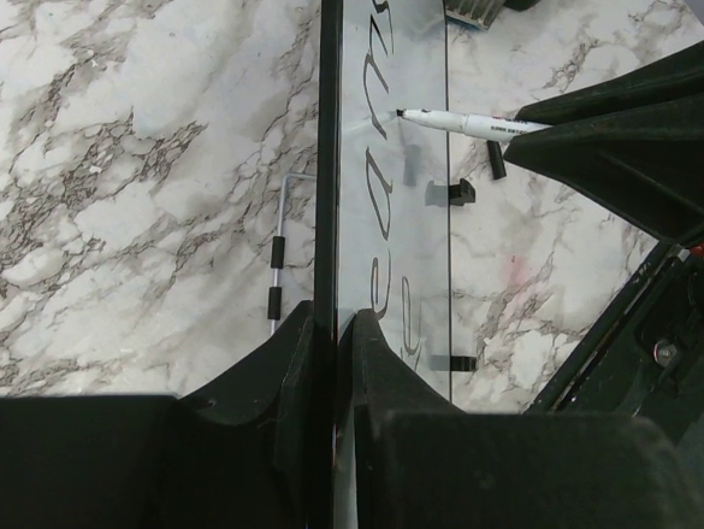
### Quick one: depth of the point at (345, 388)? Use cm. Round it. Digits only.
12

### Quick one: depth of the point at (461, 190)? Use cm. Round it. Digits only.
41

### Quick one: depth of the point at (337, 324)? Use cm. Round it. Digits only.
12

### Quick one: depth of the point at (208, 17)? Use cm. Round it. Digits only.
40

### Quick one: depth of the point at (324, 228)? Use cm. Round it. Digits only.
13

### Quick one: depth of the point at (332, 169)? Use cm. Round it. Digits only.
13

